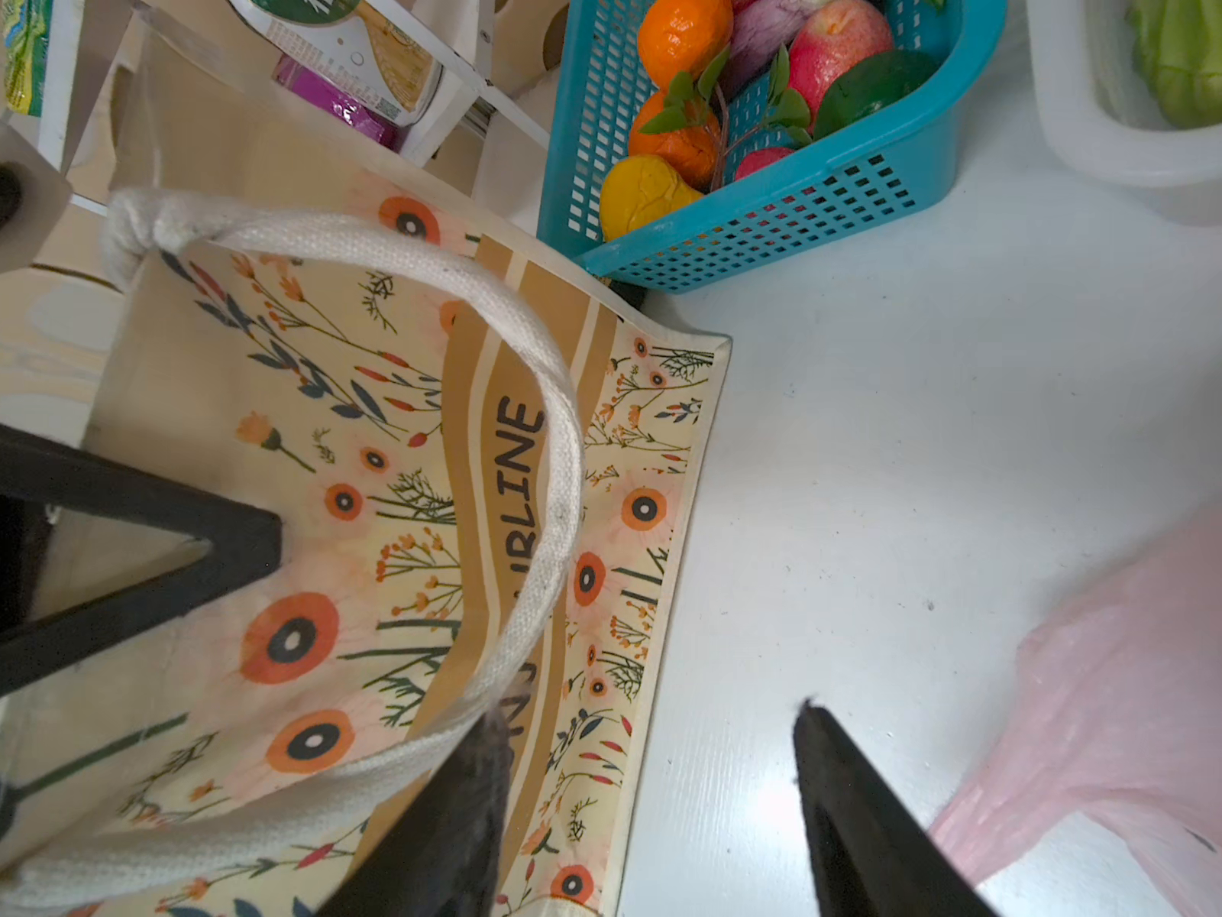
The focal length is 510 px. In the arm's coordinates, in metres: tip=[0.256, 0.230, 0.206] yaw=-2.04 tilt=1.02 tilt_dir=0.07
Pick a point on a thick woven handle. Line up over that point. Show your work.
Thick woven handle: at (82, 870)
Where the gripper would land: (922, 684)
Gap right in the image ≈ -0.133 m
Gap up in the image ≈ -0.030 m
Image right, in the arm's axes = (cos(yaw), sin(yaw)) = (cos(-2.04), sin(-2.04)) = (-0.452, -0.892)
Image up, in the arm's axes = (-sin(yaw), cos(yaw)) = (0.892, -0.452)
Move = gap right * image right + gap up * image up = -0.133 * (-0.452, -0.892) + (-0.030) * (0.892, -0.452) = (0.033, 0.132) m
Goal = tip + move = (0.256, 0.230) + (0.033, 0.132) = (0.289, 0.362) m
Distance to move = sqrt(0.033^2 + 0.132^2) = 0.136 m
Lined up already (within 0.02 m)? 0.136 >= 0.02, so no
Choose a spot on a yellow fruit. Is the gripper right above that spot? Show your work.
Yellow fruit: at (643, 192)
Where the gripper would land: (922, 684)
Gap right in the image ≈ -0.093 m
Gap up in the image ≈ 0.266 m
Image right, in the arm's axes = (cos(yaw), sin(yaw)) = (cos(-2.04), sin(-2.04)) = (-0.452, -0.892)
Image up, in the arm's axes = (-sin(yaw), cos(yaw)) = (0.892, -0.452)
Move = gap right * image right + gap up * image up = -0.093 * (-0.452, -0.892) + 0.266 * (0.892, -0.452) = (0.279, -0.037) m
Goal = tip + move = (0.256, 0.230) + (0.279, -0.037) = (0.535, 0.193) m
Distance to move = sqrt(0.279^2 + (-0.037)^2) = 0.281 m
Lined up (within 0.02 m)? 0.281 >= 0.02, so no
